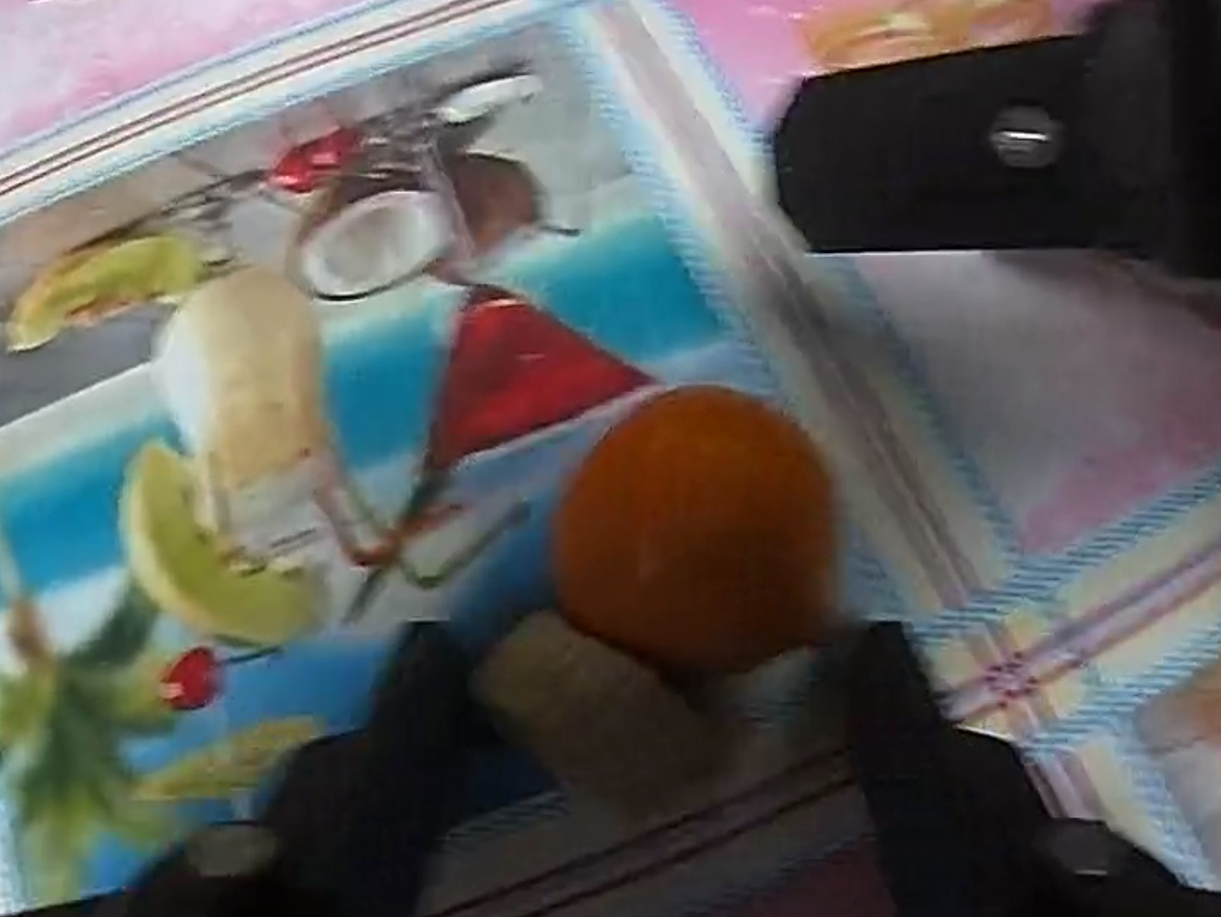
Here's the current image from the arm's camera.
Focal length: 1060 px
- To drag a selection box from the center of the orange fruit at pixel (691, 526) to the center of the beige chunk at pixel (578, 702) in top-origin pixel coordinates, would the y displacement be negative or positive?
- Positive
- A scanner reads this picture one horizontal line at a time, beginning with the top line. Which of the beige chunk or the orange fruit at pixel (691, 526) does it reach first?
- The orange fruit
